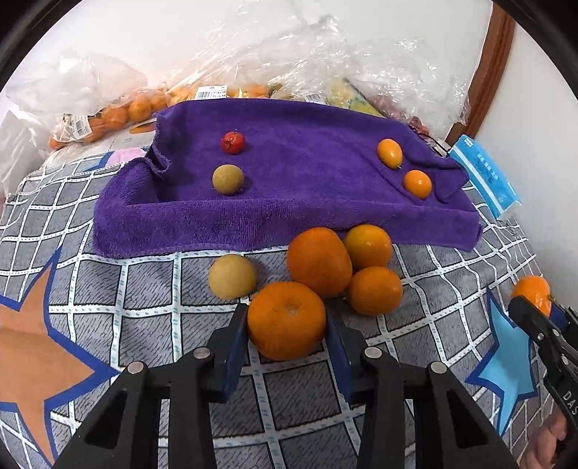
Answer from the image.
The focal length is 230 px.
The scene depth at point x=95, y=235 is 12 cm.
Of point x=267, y=188 and point x=277, y=72, the one sitting further away is point x=277, y=72.
Point x=395, y=133 lies at roughly 30 cm from the camera.
From point x=95, y=235 to point x=276, y=366 it is 15 cm.
Between point x=403, y=284 and point x=276, y=366, the one closer to the camera is point x=276, y=366.
